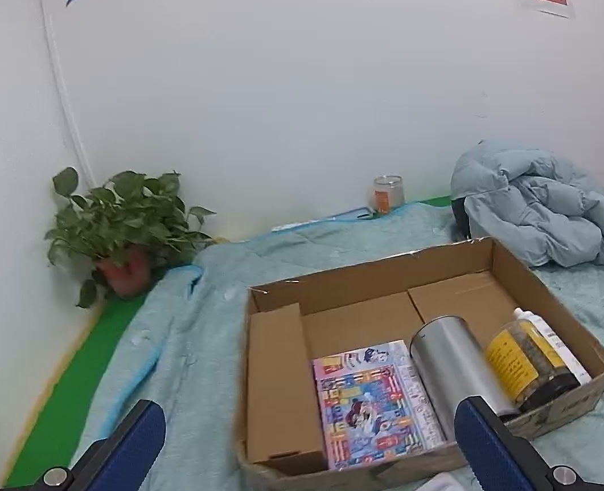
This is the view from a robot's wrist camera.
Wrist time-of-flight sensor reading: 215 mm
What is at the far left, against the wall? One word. Plant
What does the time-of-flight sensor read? It reads 215 mm
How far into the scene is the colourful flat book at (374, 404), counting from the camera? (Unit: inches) about 15.1 inches
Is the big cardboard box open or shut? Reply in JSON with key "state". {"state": "open"}
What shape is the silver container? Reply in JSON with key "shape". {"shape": "cylinder"}
